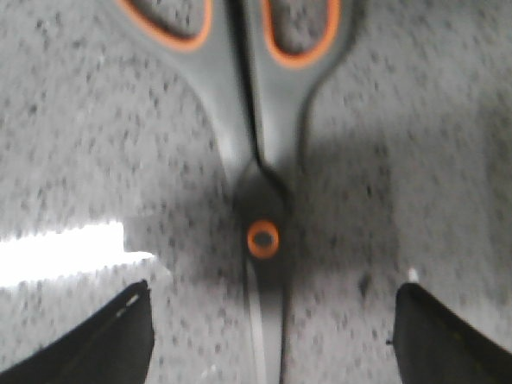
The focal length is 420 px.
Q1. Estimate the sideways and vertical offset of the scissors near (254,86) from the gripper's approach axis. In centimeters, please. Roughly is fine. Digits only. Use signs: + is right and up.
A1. -1, 6

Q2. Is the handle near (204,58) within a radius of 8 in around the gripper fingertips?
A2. Yes.

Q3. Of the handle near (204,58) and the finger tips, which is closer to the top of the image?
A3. The handle near (204,58).

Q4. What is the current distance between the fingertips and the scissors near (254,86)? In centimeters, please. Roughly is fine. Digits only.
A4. 7

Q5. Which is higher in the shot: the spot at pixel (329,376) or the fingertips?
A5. The fingertips.

